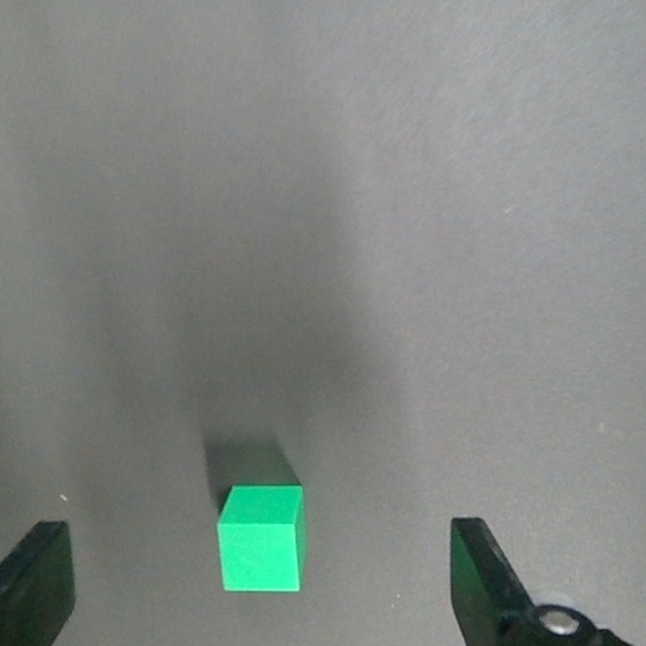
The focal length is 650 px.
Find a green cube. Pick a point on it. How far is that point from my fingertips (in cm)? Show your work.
Where the fingertips would meet: at (263, 562), depth ≈ 16.4 cm
Green cube: at (259, 526), depth ≈ 28.7 cm
Ahead = object depth − fingertip depth = 28.7 − 16.4 = 12.3 cm
Right of the fingertips ≈ -0.9 cm
Down from the fingertips ≈ 3.1 cm
Total distance = √(ahead² + right² + down²) = √(12.3² + (-0.9)² + 3.1²) = 12.7 cm
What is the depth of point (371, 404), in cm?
30.2
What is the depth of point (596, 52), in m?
0.256
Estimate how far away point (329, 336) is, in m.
0.296
